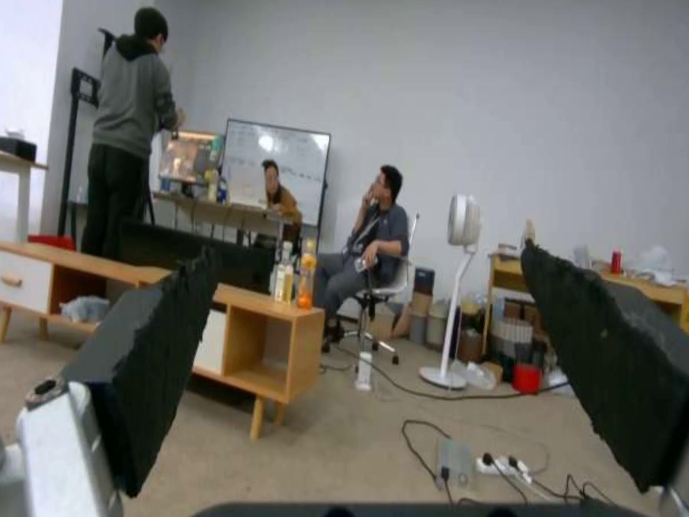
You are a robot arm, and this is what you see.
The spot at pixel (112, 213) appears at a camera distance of 8.1 ft.
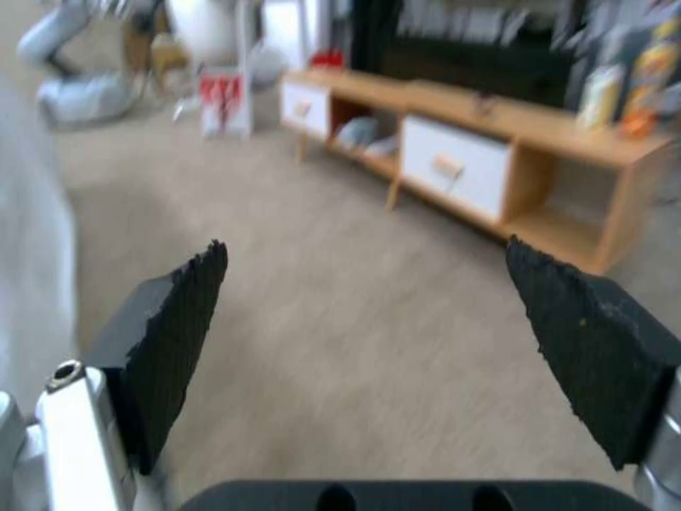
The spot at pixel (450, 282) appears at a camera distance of 3.9 ft.
